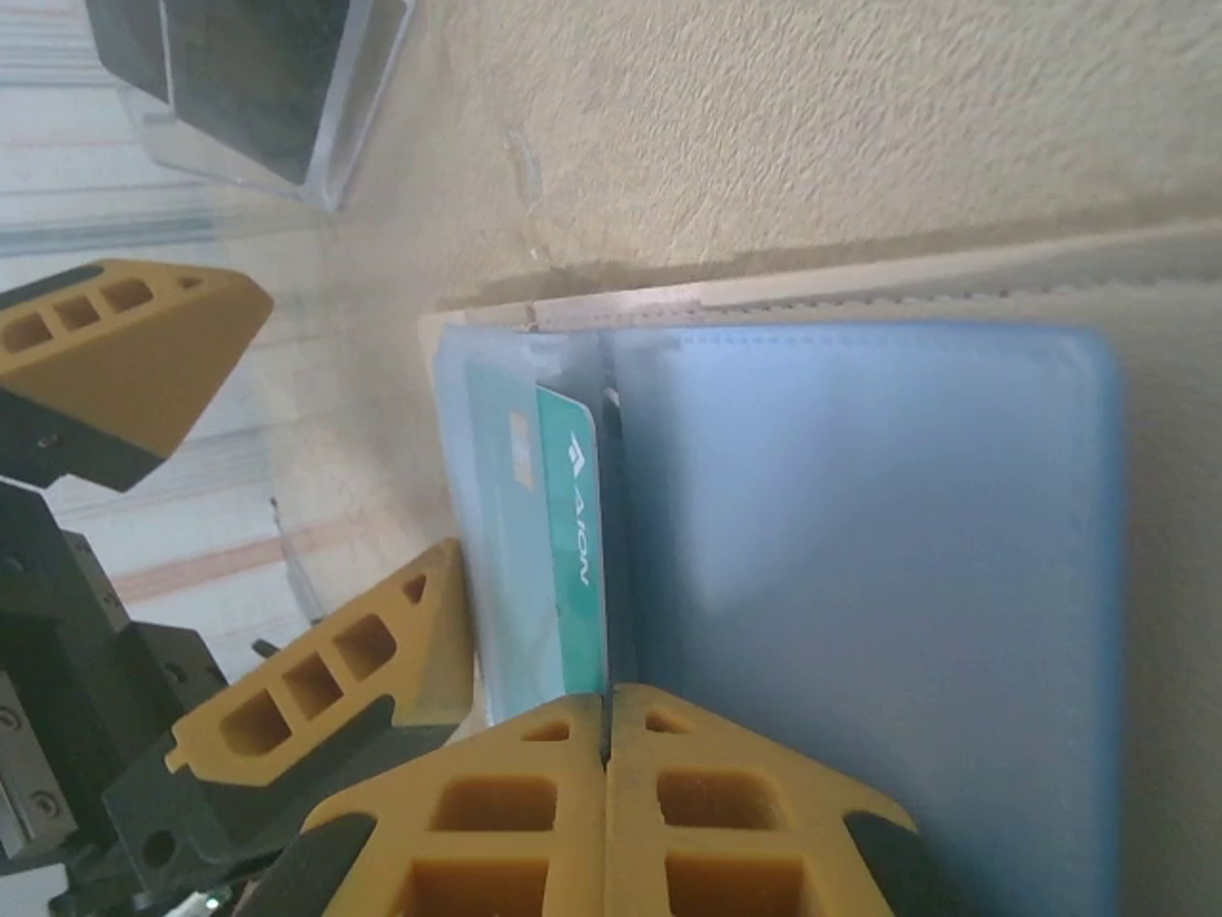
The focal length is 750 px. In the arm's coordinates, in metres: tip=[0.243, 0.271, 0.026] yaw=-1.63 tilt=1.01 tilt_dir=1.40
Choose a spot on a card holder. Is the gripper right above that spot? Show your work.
Card holder: at (860, 574)
Going straight down, the gripper lands at: (696, 688)
Error right in the image: about 0.023 m
Error up in the image: about 0.028 m
Image right, in the arm's axes = (cos(yaw), sin(yaw)) = (cos(-1.63), sin(-1.63)) = (-0.059, -0.998)
Image up, in the arm's axes = (-sin(yaw), cos(yaw)) = (0.998, -0.059)
Move = error right * image right + error up * image up = 0.023 * (-0.059, -0.998) + 0.028 * (0.998, -0.059) = (0.027, -0.025) m
Goal = tip + move = (0.243, 0.271) + (0.027, -0.025) = (0.270, 0.246) m
Length of the move = sqrt(0.027^2 + (-0.025)^2) = 0.037 m
Lined up (within 0.02 m)? 0.037 >= 0.02, so no
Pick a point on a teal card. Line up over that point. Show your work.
Teal card: at (573, 554)
Going straight down, the gripper lands at: (696, 688)
Error right in the image: about -0.016 m
Error up in the image: about 0.015 m
Image right, in the arm's axes = (cos(yaw), sin(yaw)) = (cos(-1.63), sin(-1.63)) = (-0.059, -0.998)
Image up, in the arm's axes = (-sin(yaw), cos(yaw)) = (0.998, -0.059)
Move = error right * image right + error up * image up = -0.016 * (-0.059, -0.998) + 0.015 * (0.998, -0.059) = (0.016, 0.015) m
Goal = tip + move = (0.243, 0.271) + (0.016, 0.015) = (0.259, 0.286) m
Length of the move = sqrt(0.016^2 + 0.015^2) = 0.022 m
Lined up before moving (within 0.02 m)? 0.022 >= 0.02, so no
